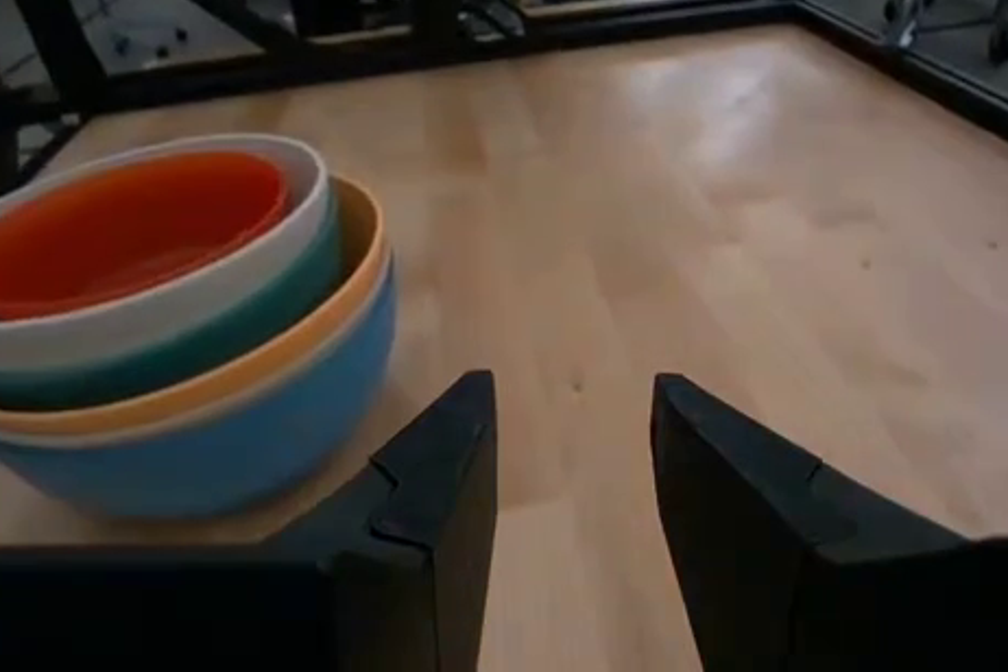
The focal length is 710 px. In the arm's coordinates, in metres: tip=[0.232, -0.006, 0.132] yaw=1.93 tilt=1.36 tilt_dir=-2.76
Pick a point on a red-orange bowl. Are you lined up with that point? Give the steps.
Red-orange bowl: pixel (118, 230)
Where the gripper would land if lowered straight down: below the image
Offset right in the image ~ -0.183 m
Offset up in the image ~ 0.189 m
Image right, in the arm's axes = (cos(yaw), sin(yaw)) = (cos(1.93), sin(1.93)) = (-0.352, 0.936)
Image up, in the arm's axes = (-sin(yaw), cos(yaw)) = (-0.936, -0.352)
Move = offset right * image right + offset up * image up = -0.183 * (-0.352, 0.936) + 0.189 * (-0.936, -0.352) = (-0.112, -0.238) m
Goal = tip + move = (0.232, -0.006) + (-0.112, -0.238) = (0.120, -0.244) m
Distance to move = sqrt((-0.112)**2 + (-0.238)**2) = 0.263 m
Lined up (within 0.02 m)? 0.263 >= 0.02, so no
